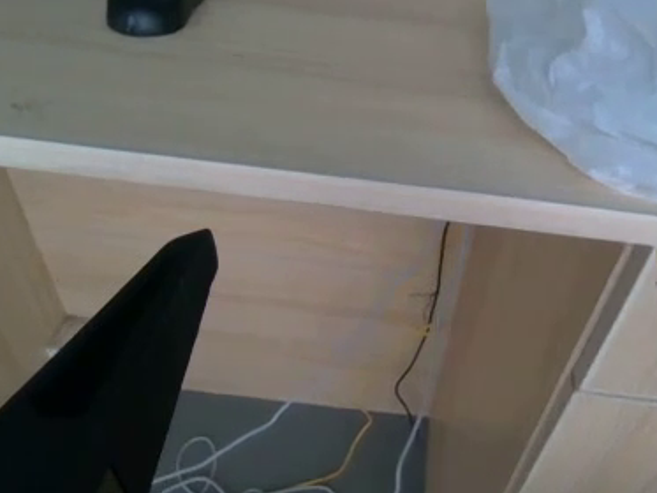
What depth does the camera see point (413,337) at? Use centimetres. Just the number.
103.6
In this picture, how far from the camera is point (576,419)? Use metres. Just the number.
0.375
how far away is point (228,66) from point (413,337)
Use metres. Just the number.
0.767
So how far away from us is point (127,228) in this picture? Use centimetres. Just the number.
95.7
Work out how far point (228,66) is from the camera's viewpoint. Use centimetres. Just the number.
35.1
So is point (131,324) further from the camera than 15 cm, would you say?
no
